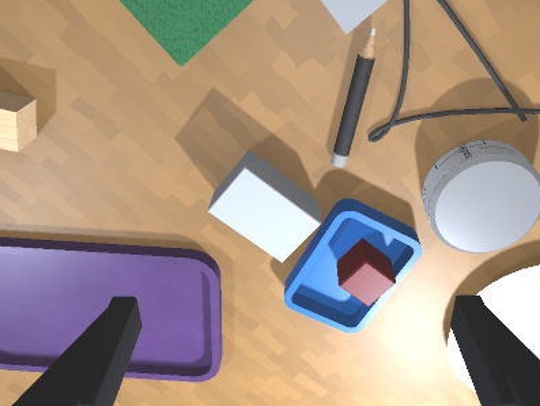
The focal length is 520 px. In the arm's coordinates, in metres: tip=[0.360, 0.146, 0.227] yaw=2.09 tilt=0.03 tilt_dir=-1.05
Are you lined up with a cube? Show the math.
Cube: at (351, 0)
Where the gripper would land: (303, 72)
Error right in the picture ≈ 0.031 m
Error up in the picture ≈ 0.052 m
Picture right, in the arm's axes = (cos(yaw), sin(yaw)) = (cos(2.09), sin(2.09)) = (-0.496, 0.868)
Picture up, in the arm's axes = (-sin(yaw), cos(yaw)) = (-0.868, -0.496)
Move = error right × picture right + error up × picture up = 0.031 × (-0.496, 0.868) + 0.052 × (-0.868, -0.496) = (-0.061, 0.001) m
New position = tip + move = (0.360, 0.146) + (-0.061, 0.001) = (0.299, 0.147) m
Distance to move = √((-0.061)² + 0.001²) = 0.061 m
Lined up (within 0.02 m)? 0.061 ≥ 0.02, so no
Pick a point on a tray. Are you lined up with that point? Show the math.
Tray: at (323, 275)
Where the gripper would land: (303, 72)
Error right in the picture ≈ 0.018 m
Error up in the picture ≈ -0.178 m
Picture right, in the arm's axes = (cos(yaw), sin(yaw)) = (cos(2.09), sin(2.09)) = (-0.496, 0.868)
Picture up, in the arm's axes = (-sin(yaw), cos(yaw)) = (-0.868, -0.496)
Move = error right × picture right + error up × picture up = 0.018 × (-0.496, 0.868) + (-0.178) × (-0.868, -0.496) = (0.146, 0.104) m
New position = tip + move = (0.360, 0.146) + (0.146, 0.104) = (0.506, 0.250) m
Distance to move = √(0.146² + 0.104²) = 0.179 m
Lined up (within 0.02 m)? 0.179 ≥ 0.02, so no
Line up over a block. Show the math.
Block: at (265, 206)
Where the gripper would land: (303, 72)
Error right in the picture ≈ -0.027 m
Error up in the picture ≈ -0.090 m
Picture right, in the arm's axes = (cos(yaw), sin(yaw)) = (cos(2.09), sin(2.09)) = (-0.496, 0.868)
Picture up, in the arm's axes = (-sin(yaw), cos(yaw)) = (-0.868, -0.496)
Move = error right × picture right + error up × picture up = -0.027 × (-0.496, 0.868) + (-0.090) × (-0.868, -0.496) = (0.092, 0.021) m
New position = tip + move = (0.360, 0.146) + (0.092, 0.021) = (0.452, 0.167) m
Distance to move = √(0.092² + 0.021²) = 0.094 m
Lined up to begin with (within 0.02 m)? 0.094 ≥ 0.02, so no
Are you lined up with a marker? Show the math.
Marker: at (354, 102)
Where the gripper would land: (303, 72)
Error right in the picture ≈ 0.037 m
Error up in the picture ≈ -0.019 m
Picture right, in the arm's axes = (cos(yaw), sin(yaw)) = (cos(2.09), sin(2.09)) = (-0.496, 0.868)
Picture up, in the arm's axes = (-sin(yaw), cos(yaw)) = (-0.868, -0.496)
Move = error right × picture right + error up × picture up = 0.037 × (-0.496, 0.868) + (-0.019) × (-0.868, -0.496) = (-0.002, 0.042) m
New position = tip + move = (0.360, 0.146) + (-0.002, 0.042) = (0.358, 0.188) m
Distance to move = √((-0.002)² + 0.042²) = 0.042 m
Lined up (within 0.02 m)? 0.042 ≥ 0.02, so no
